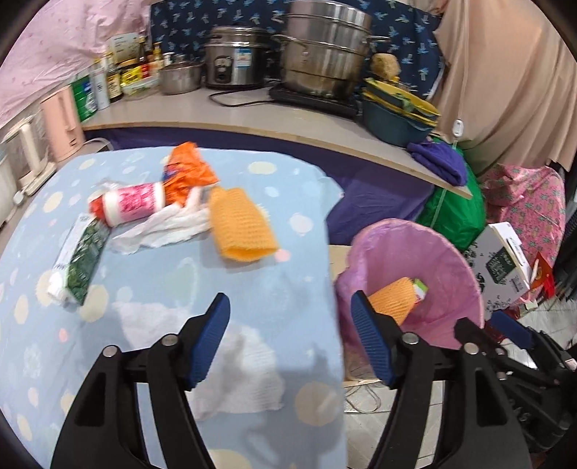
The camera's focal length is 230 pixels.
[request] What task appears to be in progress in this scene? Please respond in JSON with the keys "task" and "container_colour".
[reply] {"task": "clearing wrappers and packaging from a table into a tub", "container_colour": "pink"}
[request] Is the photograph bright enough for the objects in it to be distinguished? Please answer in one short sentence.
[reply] Yes, the scene is brightly lit and the objects can be readily distinguished.
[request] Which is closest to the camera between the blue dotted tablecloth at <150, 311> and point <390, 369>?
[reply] point <390, 369>
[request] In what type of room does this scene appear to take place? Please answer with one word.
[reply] Kitchen
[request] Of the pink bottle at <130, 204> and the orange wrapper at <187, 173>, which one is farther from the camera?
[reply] orange wrapper
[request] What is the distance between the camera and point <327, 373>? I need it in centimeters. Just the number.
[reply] 20.4
